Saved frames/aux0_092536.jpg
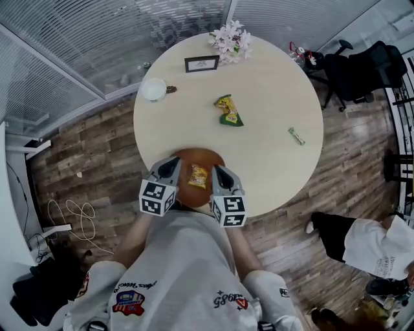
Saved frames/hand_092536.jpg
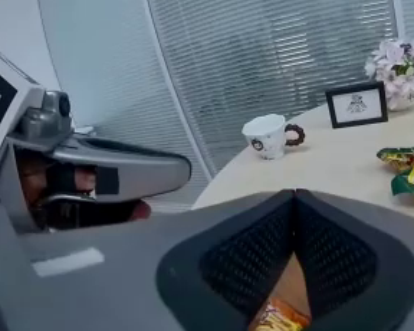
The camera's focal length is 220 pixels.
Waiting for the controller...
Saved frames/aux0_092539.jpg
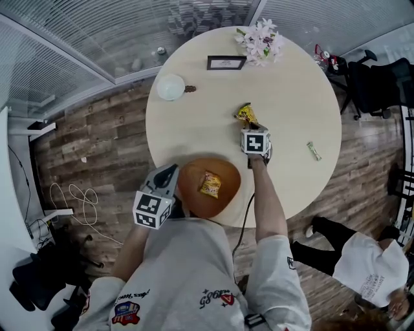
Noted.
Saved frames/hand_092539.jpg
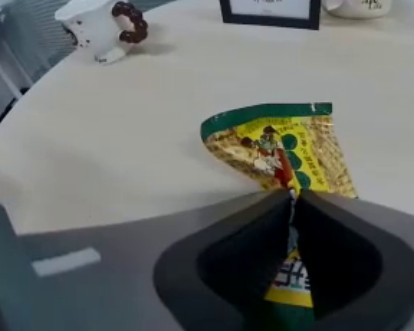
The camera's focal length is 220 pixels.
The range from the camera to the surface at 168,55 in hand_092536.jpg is 103.0 cm.
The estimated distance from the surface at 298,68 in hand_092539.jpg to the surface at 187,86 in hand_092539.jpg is 12.3 cm.
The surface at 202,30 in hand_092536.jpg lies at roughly 87.4 cm from the camera.
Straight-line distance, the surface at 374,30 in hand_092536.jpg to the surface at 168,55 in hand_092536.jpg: 95.7 cm.
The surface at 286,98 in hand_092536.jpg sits 87.6 cm from the camera.
